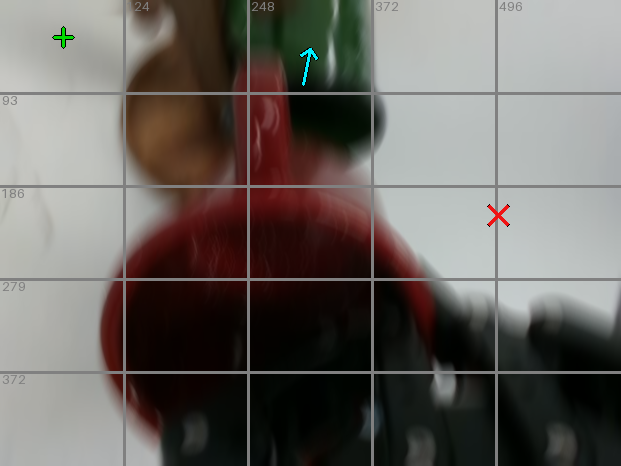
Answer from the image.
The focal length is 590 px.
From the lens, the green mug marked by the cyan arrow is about 10.7 in away.
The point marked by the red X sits 16.1 in from the camera.
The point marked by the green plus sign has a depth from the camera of 16.5 in.
